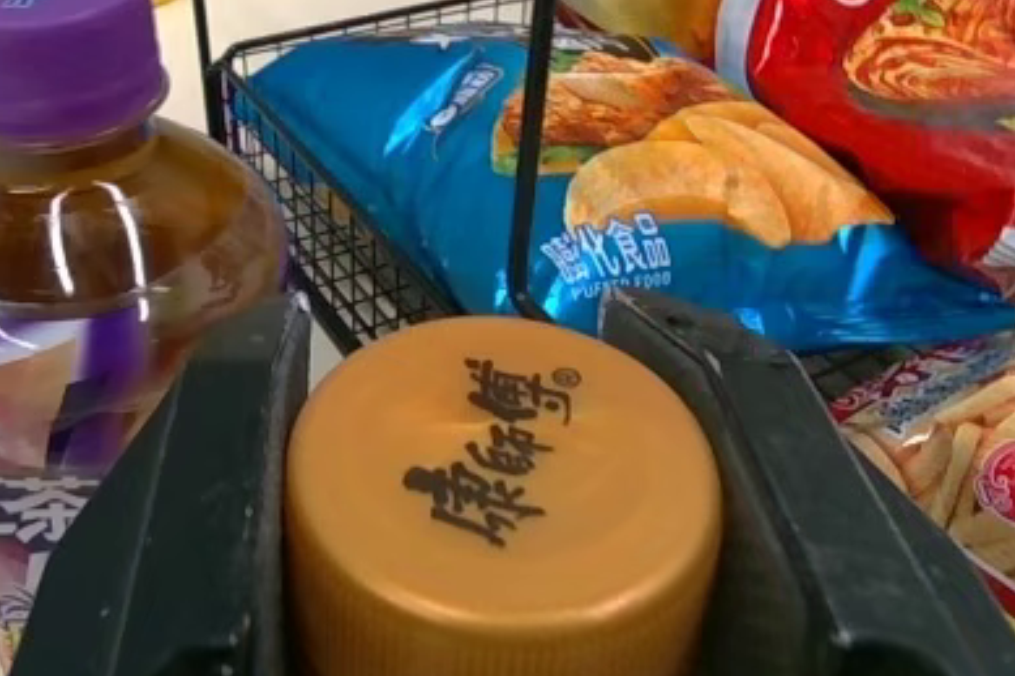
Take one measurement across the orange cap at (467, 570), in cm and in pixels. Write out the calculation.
Actual span ≈ 2.7 cm
Edge pixels: (288, 570), (713, 570)
Span in the image = 713 - 288 = 425 px
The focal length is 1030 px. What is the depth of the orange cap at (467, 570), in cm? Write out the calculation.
Depth = focal length × actual span / span in the image = 1030 × 2.7 / 425 = 6.5 cm
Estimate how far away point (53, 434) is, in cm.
14.6
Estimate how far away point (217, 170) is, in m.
0.16
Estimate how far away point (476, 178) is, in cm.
23.6
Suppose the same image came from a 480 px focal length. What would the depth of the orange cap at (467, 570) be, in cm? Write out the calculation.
Depth = focal length × actual span / span in the image = 480 × 2.7 / 425 = 3.0 cm
